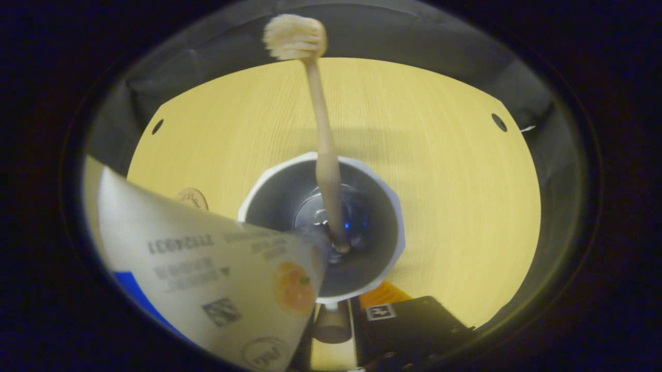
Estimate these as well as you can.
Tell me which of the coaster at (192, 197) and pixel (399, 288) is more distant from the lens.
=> The more distant is the coaster at (192, 197).
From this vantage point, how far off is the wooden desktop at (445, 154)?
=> Maybe 172mm.
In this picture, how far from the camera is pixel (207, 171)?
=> Approximately 173mm.
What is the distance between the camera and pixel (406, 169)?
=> That's 169mm.
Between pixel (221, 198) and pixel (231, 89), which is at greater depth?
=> Pixel (231, 89) is the more distant one.
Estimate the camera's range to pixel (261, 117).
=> Close to 194mm.
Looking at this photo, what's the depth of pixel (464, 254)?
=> Roughly 138mm.
